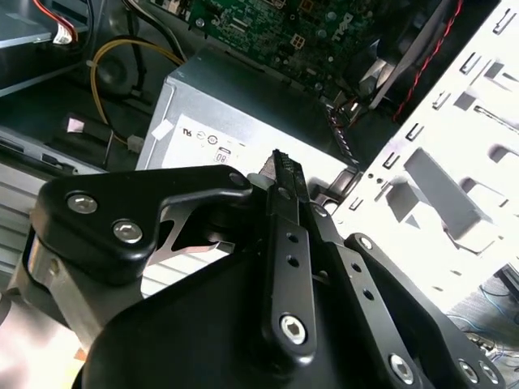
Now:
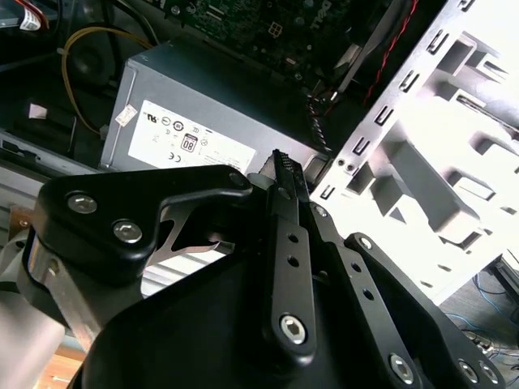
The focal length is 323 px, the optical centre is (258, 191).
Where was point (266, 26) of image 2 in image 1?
[288, 38]
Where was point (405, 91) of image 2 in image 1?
[436, 108]
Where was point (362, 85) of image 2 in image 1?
[393, 102]
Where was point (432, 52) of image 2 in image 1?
[464, 72]
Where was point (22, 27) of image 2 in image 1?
[55, 41]
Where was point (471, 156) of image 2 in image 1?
[487, 165]
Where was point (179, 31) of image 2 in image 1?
[203, 42]
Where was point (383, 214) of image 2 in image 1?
[399, 220]
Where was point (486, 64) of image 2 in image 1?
[503, 75]
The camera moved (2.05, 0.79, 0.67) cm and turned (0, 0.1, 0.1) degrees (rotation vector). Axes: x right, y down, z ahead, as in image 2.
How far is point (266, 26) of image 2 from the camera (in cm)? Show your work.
Same point in image 1: (288, 38)
Lens distortion: small
With the camera's turn undone = (288, 38) rotated by (0, -0.1, -0.1) degrees = (287, 38)
Shift in x = 287 − 266 = 21 px
Pixels from centre = 287 − 258 = 29 px
Depth = (focal length × move right − pixels from centre × move ahead) / shift = (323 × 2.05 − 29 × 0.67) / 21 = (662.15 − 19.43) / 21 = 642.72 / 21 = 30.6 cm
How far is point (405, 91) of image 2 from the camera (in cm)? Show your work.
Same point in image 1: (436, 108)
Lens distortion: small
With the camera's turn undone = (436, 108) rotated by (0, -0.1, -0.1) degrees = (435, 108)
Shift in x = 435 − 405 = 30 px
Pixels from centre = 435 − 258 = 177 px
Depth = (focal length × move right − pixels from centre × move ahead) / shift = (323 × 2.05 − 177 × 0.67) / 30 = (662.15 − 118.59) / 30 = 543.56 / 30 = 18.1 cm
